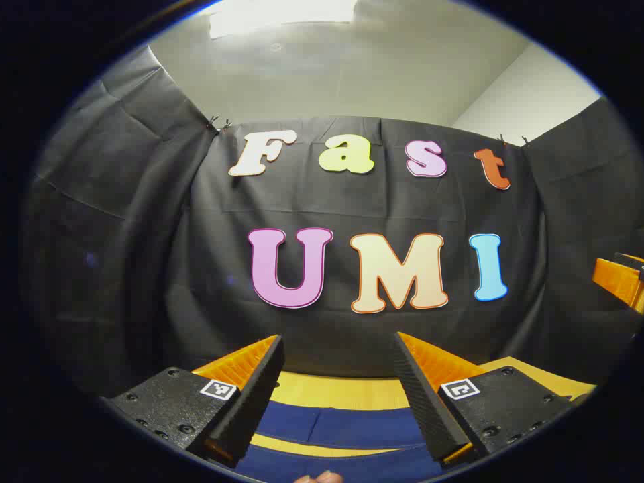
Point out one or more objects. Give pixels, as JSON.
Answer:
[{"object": "wooden table", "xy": [340, 390]}]

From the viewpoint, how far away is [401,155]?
69.9cm

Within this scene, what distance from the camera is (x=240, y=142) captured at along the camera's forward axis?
0.821 meters

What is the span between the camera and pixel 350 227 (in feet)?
2.176

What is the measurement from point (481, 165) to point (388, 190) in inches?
18.02

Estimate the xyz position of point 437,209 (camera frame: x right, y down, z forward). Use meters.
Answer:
(0.388, -0.125, 0.641)

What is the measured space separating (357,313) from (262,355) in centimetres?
55.3

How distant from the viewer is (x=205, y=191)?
77.4 cm

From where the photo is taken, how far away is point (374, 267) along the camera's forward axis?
24.61 inches

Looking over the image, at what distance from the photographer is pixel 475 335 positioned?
50.6 cm

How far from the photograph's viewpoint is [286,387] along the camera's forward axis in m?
0.574

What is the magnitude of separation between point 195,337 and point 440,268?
0.960 meters

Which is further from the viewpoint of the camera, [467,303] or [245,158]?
[245,158]

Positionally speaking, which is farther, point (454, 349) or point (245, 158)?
point (245, 158)

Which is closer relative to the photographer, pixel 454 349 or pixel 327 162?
pixel 454 349

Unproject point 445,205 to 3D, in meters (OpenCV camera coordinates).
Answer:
(0.422, -0.143, 0.640)

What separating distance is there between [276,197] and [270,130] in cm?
40.7

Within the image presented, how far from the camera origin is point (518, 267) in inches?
20.28
